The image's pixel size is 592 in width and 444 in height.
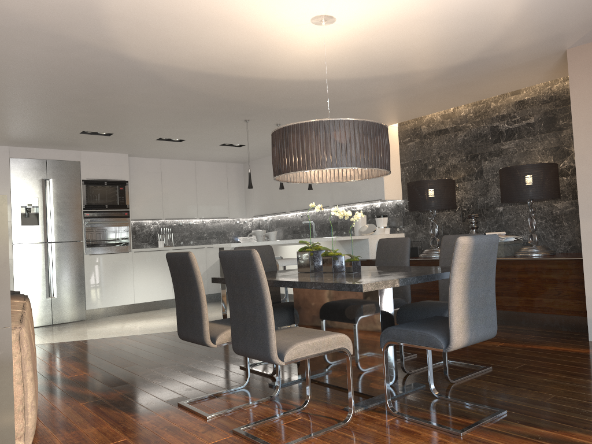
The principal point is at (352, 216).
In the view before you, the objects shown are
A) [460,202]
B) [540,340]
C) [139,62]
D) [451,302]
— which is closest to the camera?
[451,302]

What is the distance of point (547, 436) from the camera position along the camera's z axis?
2.41 m

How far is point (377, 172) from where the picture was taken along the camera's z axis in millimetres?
3457

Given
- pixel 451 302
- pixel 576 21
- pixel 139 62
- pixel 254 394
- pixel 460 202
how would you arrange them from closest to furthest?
1. pixel 451 302
2. pixel 254 394
3. pixel 576 21
4. pixel 139 62
5. pixel 460 202

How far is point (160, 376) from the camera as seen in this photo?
3.94 metres

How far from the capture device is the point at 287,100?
18.0 ft

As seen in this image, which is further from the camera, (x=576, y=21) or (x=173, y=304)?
(x=173, y=304)

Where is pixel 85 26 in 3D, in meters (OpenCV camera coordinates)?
(-1.78, -1.27, 3.40)

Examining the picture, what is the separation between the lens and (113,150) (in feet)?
25.0

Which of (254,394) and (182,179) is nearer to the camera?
(254,394)

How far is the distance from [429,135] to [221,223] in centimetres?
469

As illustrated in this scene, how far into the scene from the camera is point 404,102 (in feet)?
19.2

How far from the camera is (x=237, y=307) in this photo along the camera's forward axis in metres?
2.62

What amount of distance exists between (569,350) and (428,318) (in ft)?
5.56

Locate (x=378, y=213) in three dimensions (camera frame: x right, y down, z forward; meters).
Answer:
(0.39, -0.06, 7.46)

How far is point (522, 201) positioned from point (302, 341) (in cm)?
386

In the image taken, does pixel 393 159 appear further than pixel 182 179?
No

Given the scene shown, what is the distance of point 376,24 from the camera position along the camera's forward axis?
3.64 meters

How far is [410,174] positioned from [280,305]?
356 cm

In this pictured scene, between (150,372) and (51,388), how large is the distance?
0.69 m

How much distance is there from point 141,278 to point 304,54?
5.36m

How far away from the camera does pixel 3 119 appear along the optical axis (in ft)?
18.3

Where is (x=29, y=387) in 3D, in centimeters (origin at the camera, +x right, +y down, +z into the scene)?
(-163, 86, 257)
